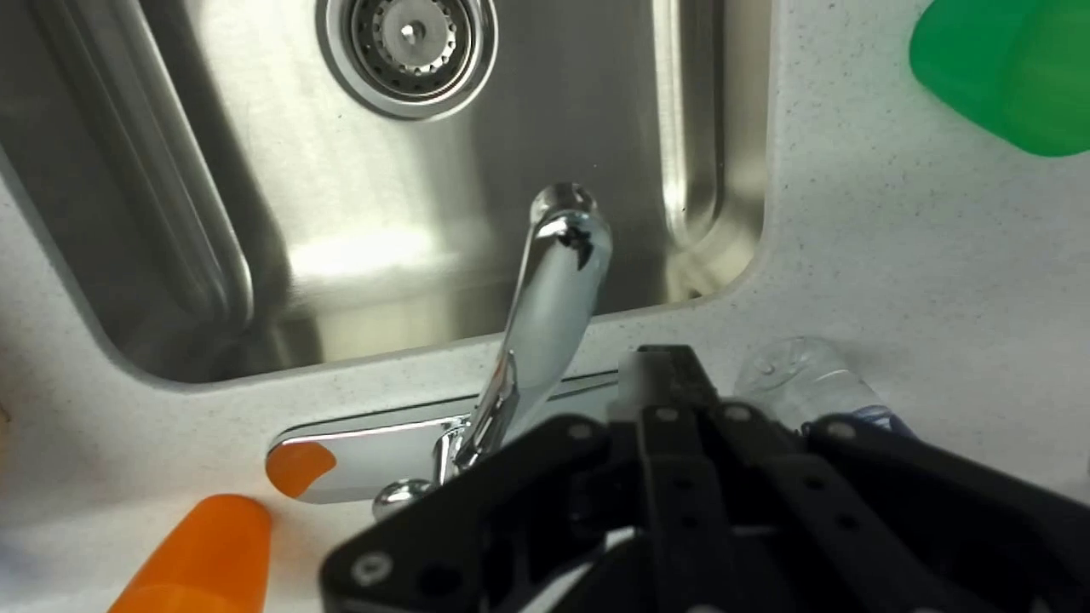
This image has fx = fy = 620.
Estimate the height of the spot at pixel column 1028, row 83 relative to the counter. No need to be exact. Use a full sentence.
Relative to the counter, the height of the spot at pixel column 1028, row 83 is 9 cm.

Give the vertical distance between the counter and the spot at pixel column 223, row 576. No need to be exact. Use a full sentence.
Relative to the counter, the height of the spot at pixel column 223, row 576 is 7 cm.

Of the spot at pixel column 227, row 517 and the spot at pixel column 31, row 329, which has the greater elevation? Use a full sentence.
The one that's higher is the spot at pixel column 227, row 517.

